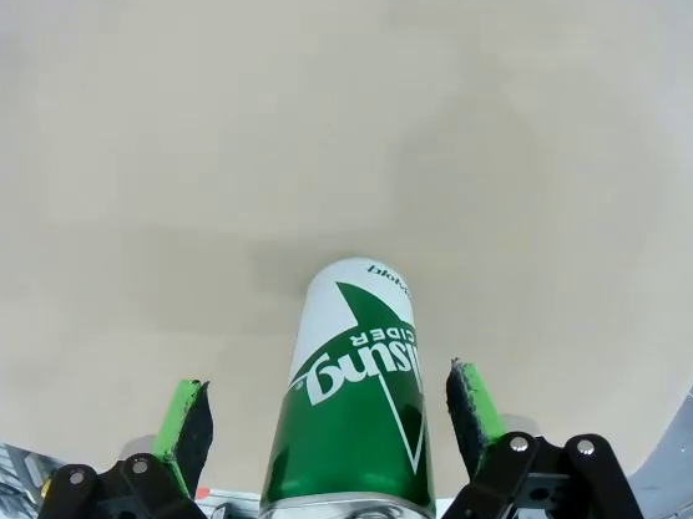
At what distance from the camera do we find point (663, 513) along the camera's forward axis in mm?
1937

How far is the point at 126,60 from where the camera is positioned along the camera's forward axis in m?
0.173

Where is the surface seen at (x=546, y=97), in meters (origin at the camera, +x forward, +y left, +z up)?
(0.179, -0.090, 0.073)

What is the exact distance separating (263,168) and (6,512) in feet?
3.232

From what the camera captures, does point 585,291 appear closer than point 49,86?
No

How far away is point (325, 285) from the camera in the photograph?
193 mm

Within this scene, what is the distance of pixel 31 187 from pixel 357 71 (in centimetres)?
18.2

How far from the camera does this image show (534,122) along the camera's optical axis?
18.5 cm

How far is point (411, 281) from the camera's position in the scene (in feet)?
0.732

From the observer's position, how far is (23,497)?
0.561 m

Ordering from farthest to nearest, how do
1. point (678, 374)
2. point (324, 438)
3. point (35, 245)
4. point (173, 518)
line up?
point (678, 374) → point (35, 245) → point (324, 438) → point (173, 518)

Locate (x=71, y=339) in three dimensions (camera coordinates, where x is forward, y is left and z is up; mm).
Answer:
(248, 176, -51)

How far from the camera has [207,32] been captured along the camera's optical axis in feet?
0.555

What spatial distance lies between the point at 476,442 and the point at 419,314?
0.116m

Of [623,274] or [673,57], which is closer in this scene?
[673,57]

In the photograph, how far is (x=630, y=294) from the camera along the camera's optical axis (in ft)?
0.738

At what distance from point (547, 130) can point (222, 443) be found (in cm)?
27.7
